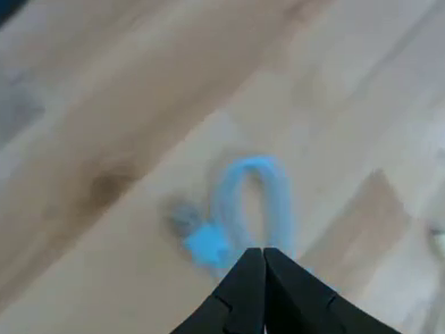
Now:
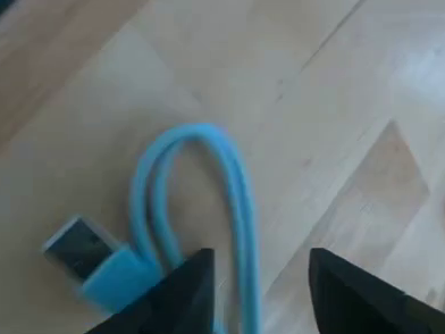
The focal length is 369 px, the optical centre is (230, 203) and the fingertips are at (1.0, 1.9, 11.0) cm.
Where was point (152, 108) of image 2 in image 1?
[234, 148]
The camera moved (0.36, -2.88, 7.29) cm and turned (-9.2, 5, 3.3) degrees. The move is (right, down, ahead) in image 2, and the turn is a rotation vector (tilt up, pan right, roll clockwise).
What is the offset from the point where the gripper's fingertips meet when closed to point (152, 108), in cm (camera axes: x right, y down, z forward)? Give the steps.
Match in image 1: (234, 148)
Lens distortion: small
Corrected for the turn = (234, 148) rotated by (9.2, -5, -3.3) degrees = (196, 86)
Parallax in x = 196 − 152 = 44 px
Pixels from centre = 196 − 230 = -34 px
Depth = (focal length × move right − pixels from centre × move ahead) / parallax = (369 × 0.36 − (-34) × 7.29) / 44 = (132.84 − (-247.86)) / 44 = 380.7 / 44 = 8.7 cm
Right of the camera = (x − centre x) × depth / focal length = (152 − 230) × 8.7 / 369 = -1.8 cm
Down from the camera = (y − centre y) × depth / focal length = (108 − 203) × 8.7 / 369 = -2.2 cm
Offset = (right, down, depth) − fingertips = (-1.8, -2.2, 8.7) − (1.0, 1.9, 11.0) = (-2.8, -4.1, -2.3) cm
Would the fingertips close on that exact spot? no
